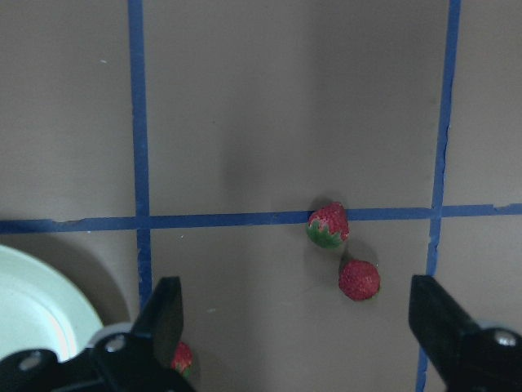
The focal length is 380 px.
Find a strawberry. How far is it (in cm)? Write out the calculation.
Position in the image: (327, 229)
Edge pixels: (319, 209), (338, 246)
Span in the image = sqrt((338 - 319)^2 + (246 - 209)^2) = 42 px
Physical span ≈ 3.1 cm
Depth = focal length * physical span / span in the image = 380 * 3.1 / 42 = 28.0 cm
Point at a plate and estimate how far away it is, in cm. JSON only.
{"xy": [46, 314], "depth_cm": 28.0}
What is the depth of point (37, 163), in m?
0.271
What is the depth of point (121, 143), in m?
0.278
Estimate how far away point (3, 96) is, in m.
0.262
